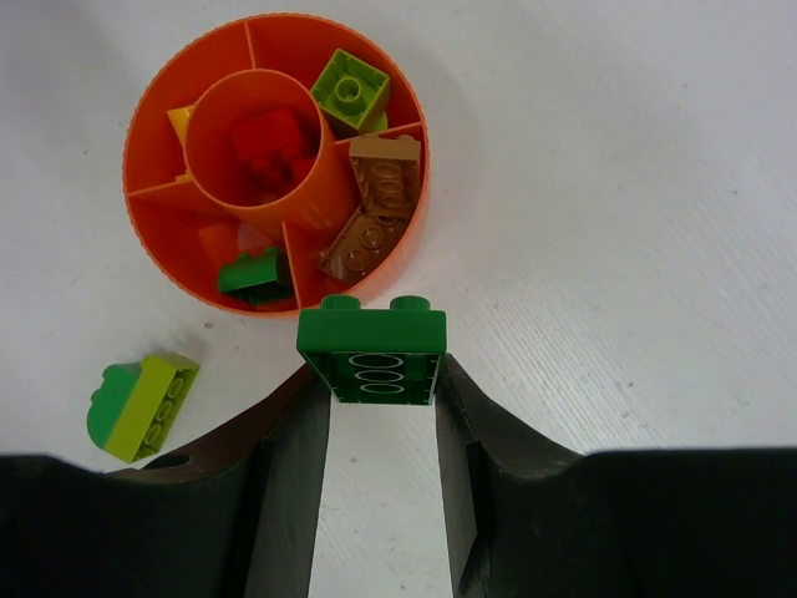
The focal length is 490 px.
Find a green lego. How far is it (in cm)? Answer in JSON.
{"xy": [364, 364], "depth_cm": 12.6}
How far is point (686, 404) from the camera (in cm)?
29.8
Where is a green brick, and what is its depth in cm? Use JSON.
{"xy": [255, 279], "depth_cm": 24.5}
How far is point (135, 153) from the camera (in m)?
0.242
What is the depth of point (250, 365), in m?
0.320
